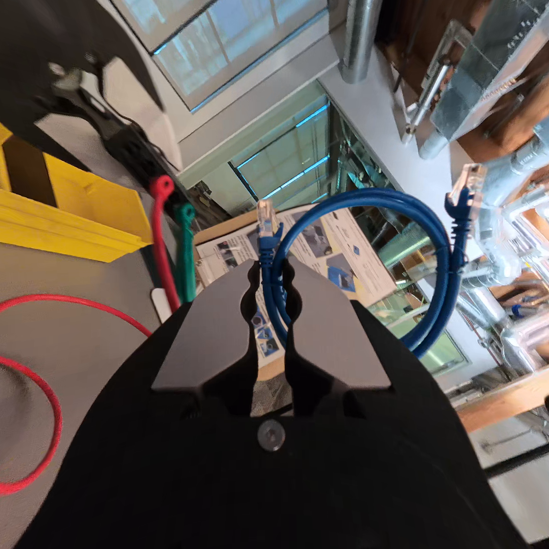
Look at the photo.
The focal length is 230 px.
What depth would a depth sensor at the camera report for the spot at pixel (524,368)?
a: 2.43 m b: 1.20 m
a

how far the spot at pixel (451,171) from the spot at pixel (531,134)
a: 0.62 m b: 5.14 m c: 2.54 m d: 1.26 m
a

camera to the spot at pixel (289,387) distance pls
a: 1.04 m b: 0.59 m c: 1.81 m d: 3.17 m
d

What is the distance between the camera and the spot at pixel (104,449)?
a: 0.10 m b: 0.19 m c: 0.05 m d: 0.03 m
c

Compute the depth of the spot at pixel (451,171) in camera coordinates.
a: 1.31 m b: 2.55 m
b

does the spot at pixel (443,375) exceed 2 m in distance from the camera
a: No b: Yes
b

distance camera the spot at pixel (360,312)
a: 0.05 m b: 0.09 m
b

